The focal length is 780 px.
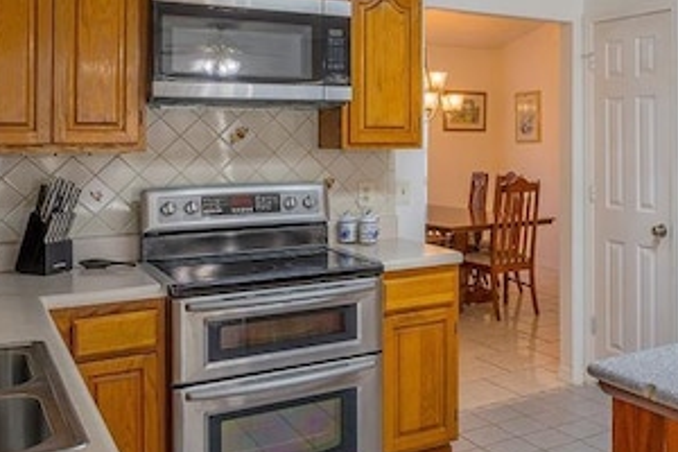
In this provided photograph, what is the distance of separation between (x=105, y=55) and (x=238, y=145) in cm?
72

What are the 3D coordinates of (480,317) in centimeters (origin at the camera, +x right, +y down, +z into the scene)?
(115, 74, 621)

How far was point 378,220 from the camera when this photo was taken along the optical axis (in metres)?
3.74

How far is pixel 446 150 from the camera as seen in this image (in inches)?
333

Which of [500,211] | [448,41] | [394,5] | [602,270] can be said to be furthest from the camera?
[448,41]

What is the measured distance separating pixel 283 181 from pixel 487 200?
4.27 meters

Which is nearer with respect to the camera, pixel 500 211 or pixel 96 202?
pixel 96 202

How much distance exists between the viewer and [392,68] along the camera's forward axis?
3385mm

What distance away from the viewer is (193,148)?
3.36 metres

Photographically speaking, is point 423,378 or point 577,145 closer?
point 423,378

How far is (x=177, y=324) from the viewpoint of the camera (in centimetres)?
272

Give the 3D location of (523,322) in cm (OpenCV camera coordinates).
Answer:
(147, 76, 603)

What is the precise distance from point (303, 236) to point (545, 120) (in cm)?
509

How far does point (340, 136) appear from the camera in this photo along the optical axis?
133 inches

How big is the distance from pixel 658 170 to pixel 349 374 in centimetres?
205

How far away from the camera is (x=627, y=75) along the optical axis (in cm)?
406

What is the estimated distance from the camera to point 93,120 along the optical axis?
2.89 m

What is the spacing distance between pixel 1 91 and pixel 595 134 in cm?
301

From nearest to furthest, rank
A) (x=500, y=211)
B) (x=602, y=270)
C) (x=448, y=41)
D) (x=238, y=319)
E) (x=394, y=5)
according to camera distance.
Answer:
(x=238, y=319)
(x=394, y=5)
(x=602, y=270)
(x=500, y=211)
(x=448, y=41)

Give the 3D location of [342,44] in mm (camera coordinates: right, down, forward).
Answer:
(21, -745, 3167)

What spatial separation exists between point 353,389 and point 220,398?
525 millimetres

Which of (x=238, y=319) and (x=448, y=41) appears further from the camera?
(x=448, y=41)

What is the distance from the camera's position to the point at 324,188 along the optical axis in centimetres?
355
